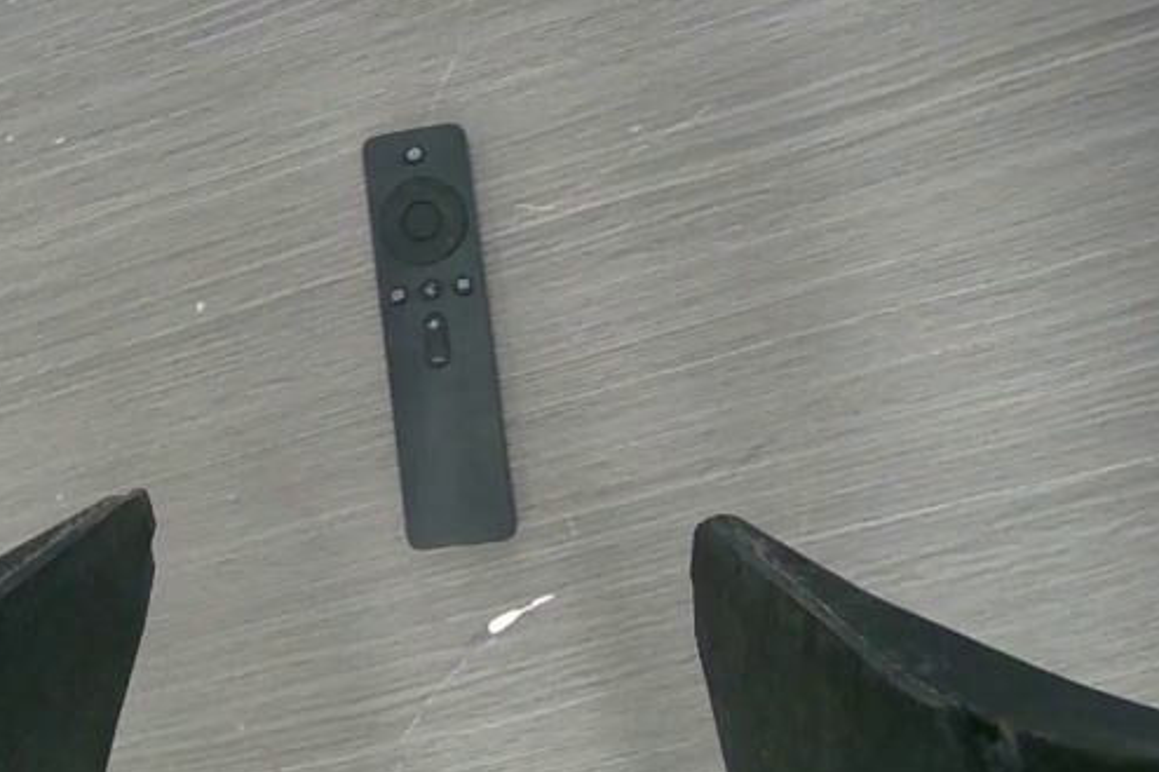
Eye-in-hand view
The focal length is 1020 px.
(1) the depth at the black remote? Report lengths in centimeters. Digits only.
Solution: 36
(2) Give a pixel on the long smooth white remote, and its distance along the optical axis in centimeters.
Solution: not in frame
